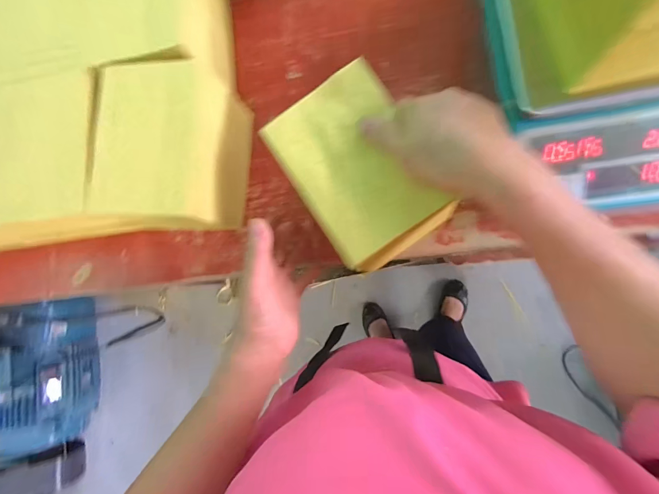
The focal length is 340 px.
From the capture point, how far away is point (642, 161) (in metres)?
0.336

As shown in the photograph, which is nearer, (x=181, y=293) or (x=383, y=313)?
(x=383, y=313)

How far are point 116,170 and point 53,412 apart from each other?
1098 mm

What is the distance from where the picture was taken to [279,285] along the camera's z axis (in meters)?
0.352

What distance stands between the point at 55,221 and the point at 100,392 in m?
1.061

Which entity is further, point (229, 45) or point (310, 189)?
point (229, 45)

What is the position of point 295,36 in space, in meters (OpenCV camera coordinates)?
(-0.048, -0.293, 0.471)

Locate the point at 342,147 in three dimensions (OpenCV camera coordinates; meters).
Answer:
(0.013, -0.093, 0.317)

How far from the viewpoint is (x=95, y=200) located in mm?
352

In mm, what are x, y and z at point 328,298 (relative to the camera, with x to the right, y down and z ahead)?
(-3, 196, 1287)

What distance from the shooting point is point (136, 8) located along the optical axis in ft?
1.257

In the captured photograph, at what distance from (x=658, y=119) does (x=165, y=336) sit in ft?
4.927

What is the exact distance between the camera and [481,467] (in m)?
0.194

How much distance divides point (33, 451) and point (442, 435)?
1364mm

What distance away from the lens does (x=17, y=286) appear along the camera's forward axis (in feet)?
1.798

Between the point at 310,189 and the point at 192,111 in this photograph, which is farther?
the point at 192,111

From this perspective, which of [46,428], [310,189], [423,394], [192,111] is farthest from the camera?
[46,428]

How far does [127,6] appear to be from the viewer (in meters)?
0.384

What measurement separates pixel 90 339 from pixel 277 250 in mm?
1088

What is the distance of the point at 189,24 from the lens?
388 millimetres

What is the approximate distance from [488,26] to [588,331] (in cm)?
30.5

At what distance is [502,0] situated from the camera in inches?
12.87

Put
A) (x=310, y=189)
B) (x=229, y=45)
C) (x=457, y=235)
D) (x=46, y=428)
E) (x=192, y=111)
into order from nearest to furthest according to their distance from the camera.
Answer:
(x=310, y=189), (x=192, y=111), (x=457, y=235), (x=229, y=45), (x=46, y=428)
